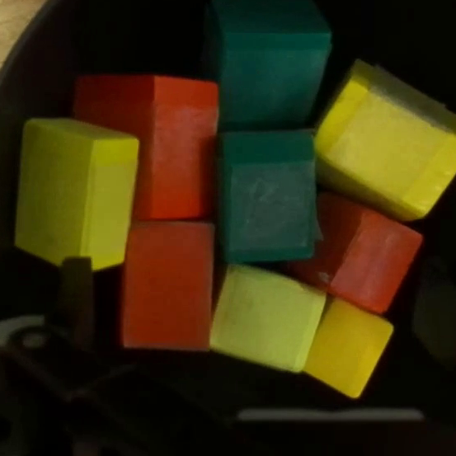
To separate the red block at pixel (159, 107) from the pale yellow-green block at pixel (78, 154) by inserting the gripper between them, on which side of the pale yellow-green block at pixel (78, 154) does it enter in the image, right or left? right
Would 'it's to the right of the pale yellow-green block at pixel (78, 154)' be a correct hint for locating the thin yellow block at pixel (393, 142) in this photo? yes
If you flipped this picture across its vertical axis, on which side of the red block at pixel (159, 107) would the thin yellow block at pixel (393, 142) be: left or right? left
